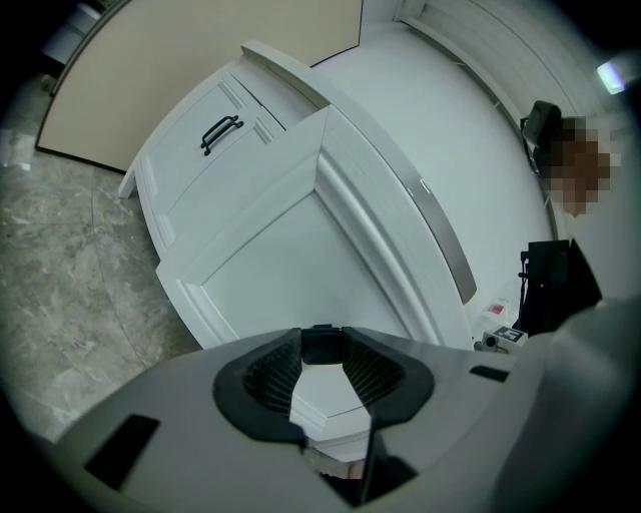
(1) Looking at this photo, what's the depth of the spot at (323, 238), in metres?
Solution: It's roughly 0.30 metres from the lens.
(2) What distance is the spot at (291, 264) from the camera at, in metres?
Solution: Looks like 0.31 metres.
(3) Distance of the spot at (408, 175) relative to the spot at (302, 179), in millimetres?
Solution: It's about 200 millimetres.
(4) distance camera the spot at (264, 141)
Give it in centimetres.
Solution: The camera is 28 centimetres from the spot at (264, 141).
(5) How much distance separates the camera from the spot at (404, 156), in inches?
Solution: Maybe 9 inches.
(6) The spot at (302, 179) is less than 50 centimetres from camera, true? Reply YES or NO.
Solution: YES
